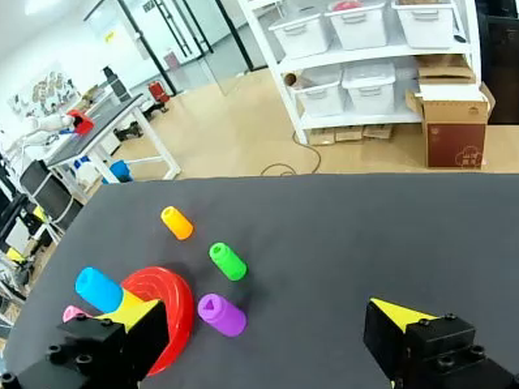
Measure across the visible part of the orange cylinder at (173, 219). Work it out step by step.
Real size ≈ 6.2 cm
Opposite edges: (164, 210), (190, 236)
Size in pixels = √((190 - 164)² + (236 - 210)²) = 37 px
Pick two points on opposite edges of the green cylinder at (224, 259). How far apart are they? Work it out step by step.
Real size ≈ 5.8 cm
Opposite edges: (211, 246), (243, 277)
Size in pixels = √((243 - 211)² + (277 - 246)²) = 45 px
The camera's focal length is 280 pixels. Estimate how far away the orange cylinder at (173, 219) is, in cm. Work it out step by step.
Distance from the camera = focal length · real size / size in pixels = 280 · 6.2 / 37 = 46.9 cm
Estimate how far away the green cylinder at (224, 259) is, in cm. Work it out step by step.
Distance from the camera = focal length · real size / size in pixels = 280 · 5.8 / 45 = 36.1 cm
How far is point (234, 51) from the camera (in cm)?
366.7
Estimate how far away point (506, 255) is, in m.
0.228
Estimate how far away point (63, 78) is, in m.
3.191
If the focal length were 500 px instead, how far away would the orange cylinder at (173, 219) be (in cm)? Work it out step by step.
Distance from the camera = focal length · real size / size in pixels = 500 · 6.2 / 37 = 83.8 cm
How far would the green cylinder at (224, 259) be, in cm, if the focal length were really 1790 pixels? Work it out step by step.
Distance from the camera = focal length · real size / size in pixels = 1790 · 5.8 / 45 = 230.7 cm
